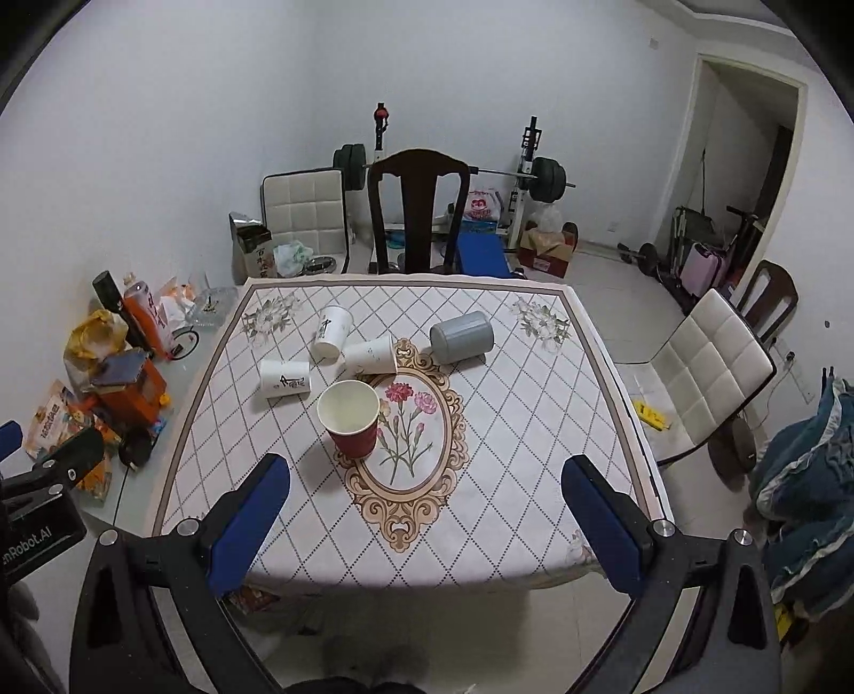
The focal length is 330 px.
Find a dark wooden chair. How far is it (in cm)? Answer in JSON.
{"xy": [418, 207], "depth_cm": 128.0}
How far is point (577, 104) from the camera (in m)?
1.688
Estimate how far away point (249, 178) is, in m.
1.147
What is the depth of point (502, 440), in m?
0.540
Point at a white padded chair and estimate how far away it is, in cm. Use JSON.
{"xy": [705, 368], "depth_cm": 82.4}
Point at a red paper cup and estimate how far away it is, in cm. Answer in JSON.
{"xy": [353, 420], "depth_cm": 44.3}
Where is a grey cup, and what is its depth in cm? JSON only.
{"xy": [462, 337], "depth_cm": 60.1}
